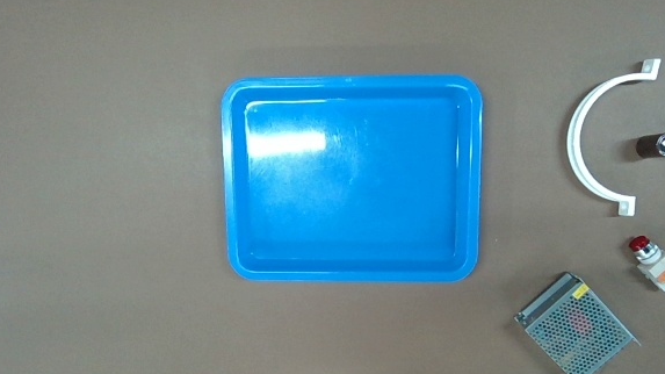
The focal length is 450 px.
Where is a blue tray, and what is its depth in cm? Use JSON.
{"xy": [353, 179], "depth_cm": 61.0}
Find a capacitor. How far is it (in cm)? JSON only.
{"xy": [658, 143], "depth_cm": 54.6}
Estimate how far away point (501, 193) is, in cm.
60.7
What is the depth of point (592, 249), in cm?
61.4
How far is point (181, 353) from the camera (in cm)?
65.9
